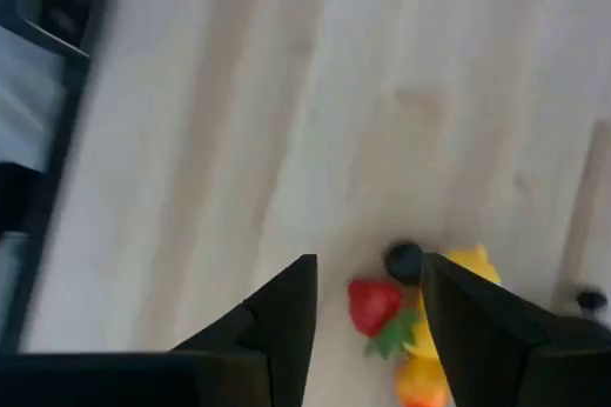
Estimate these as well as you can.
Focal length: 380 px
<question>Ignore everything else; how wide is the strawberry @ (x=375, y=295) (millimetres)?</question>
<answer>About 27 millimetres, judging by the image.</answer>
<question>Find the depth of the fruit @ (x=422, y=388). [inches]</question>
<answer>Somewhere near 8.0 inches.</answer>
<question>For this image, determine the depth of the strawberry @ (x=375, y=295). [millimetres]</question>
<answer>I'd estimate 209 millimetres.</answer>
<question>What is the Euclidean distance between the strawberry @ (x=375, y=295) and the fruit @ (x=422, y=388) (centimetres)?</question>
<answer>5.5 centimetres</answer>
